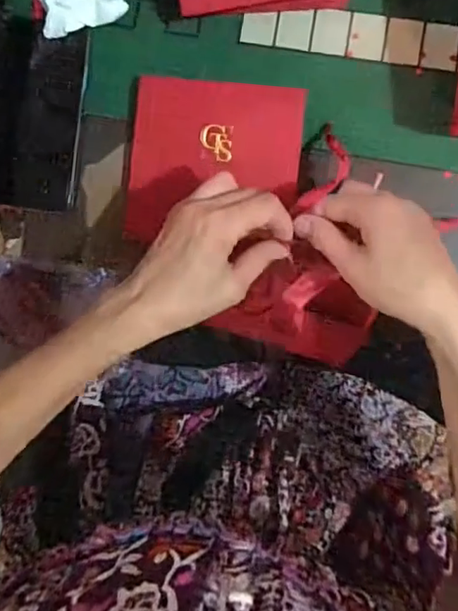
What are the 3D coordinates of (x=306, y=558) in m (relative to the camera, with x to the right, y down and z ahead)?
(0.049, 0.150, 0.390)

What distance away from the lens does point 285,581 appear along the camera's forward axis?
1.187ft

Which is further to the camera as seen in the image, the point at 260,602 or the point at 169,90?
the point at 169,90

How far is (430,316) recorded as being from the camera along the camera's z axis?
1.104 ft

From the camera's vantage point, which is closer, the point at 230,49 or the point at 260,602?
the point at 260,602

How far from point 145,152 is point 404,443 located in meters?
0.357

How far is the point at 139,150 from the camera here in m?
0.442

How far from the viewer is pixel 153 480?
48.0 centimetres

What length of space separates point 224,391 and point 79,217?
21.3 centimetres

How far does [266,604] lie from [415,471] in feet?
0.840

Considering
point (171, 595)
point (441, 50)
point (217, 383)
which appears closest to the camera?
point (171, 595)

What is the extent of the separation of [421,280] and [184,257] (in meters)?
0.146

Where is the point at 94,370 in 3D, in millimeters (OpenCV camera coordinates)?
(-85, 34, 365)

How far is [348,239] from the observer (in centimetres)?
36.5

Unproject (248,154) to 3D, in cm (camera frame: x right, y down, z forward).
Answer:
(1.6, -12.9, 43.5)

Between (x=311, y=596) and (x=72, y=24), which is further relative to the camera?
(x=72, y=24)

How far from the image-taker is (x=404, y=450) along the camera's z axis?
0.549 metres

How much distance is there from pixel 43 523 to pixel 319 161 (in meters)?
0.357

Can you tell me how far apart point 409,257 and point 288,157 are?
145mm

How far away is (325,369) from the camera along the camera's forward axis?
1.907ft

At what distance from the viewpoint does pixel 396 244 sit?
343 mm

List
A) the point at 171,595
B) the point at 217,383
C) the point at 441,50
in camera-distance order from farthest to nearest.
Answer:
the point at 217,383 > the point at 441,50 > the point at 171,595

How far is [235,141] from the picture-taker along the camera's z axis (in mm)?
435
